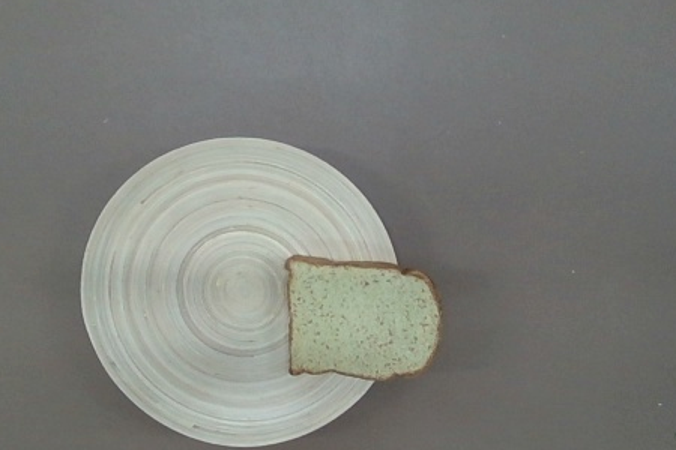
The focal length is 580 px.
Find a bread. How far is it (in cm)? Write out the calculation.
Position in the image: (362, 320)
Edge pixels: (289, 314), (440, 326)
Size in pixels = sqrt((440 - 289)^2 + (326 - 314)^2) = 151 px
Actual size: about 13.9 cm
Depth = focal length * actual size / size in pixels = 580 * 13.9 / 151 = 53.4 cm
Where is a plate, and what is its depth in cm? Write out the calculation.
Position in the image: (200, 287)
Edge pixels: (204, 442), (262, 140)
Size in pixels = sqrt((262 - 204)^2 + (442 - 140)^2) = 308 px
Actual size: about 29.7 cm
Depth = focal length * actual size / size in pixels = 580 * 29.7 / 308 = 55.9 cm
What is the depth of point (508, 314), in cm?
58.6
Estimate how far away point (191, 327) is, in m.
0.575
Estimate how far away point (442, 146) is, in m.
0.547
